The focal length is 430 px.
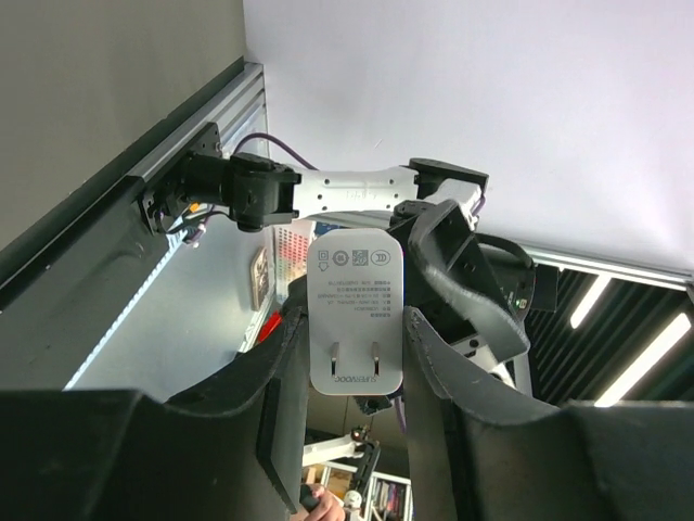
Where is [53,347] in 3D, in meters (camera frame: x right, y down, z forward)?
(-0.278, 0.080, 0.389)

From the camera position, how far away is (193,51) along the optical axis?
53.5 cm

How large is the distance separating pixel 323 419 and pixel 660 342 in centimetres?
401.5

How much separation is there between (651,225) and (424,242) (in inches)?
33.83

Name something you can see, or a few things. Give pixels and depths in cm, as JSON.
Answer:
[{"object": "small plain white square block", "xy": [355, 314], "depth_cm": 13.8}]

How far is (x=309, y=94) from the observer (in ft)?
2.56

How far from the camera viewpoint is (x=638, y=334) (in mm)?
2673

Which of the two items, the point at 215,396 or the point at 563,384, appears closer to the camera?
the point at 215,396

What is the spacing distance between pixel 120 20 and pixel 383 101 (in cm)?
46.0

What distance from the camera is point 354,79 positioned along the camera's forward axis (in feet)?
2.44

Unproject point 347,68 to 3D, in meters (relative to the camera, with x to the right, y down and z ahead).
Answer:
(-0.009, -0.334, 0.734)

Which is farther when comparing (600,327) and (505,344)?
(600,327)

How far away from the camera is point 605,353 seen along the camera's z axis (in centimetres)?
288.8

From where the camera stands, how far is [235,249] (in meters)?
0.81

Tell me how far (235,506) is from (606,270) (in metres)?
1.03

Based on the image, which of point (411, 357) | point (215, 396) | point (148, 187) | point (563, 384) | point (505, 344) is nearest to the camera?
point (215, 396)

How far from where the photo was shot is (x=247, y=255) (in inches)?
34.89

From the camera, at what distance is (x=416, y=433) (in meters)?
0.10
